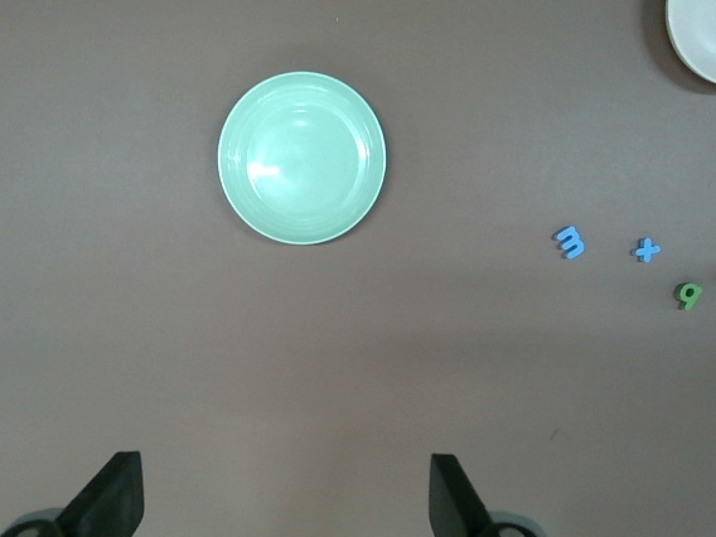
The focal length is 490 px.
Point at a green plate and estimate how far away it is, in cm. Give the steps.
Position in the image: (303, 145)
Edges: (301, 72), (301, 243)
Size in pixels = 243 - 72 = 171 px
Physical size ≈ 20.0 cm
Depth = focal length * physical size / size in pixels = 490 * 20.0 / 171 = 57.3 cm
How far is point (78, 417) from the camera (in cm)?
66.2
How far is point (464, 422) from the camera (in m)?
0.66
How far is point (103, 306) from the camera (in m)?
0.64
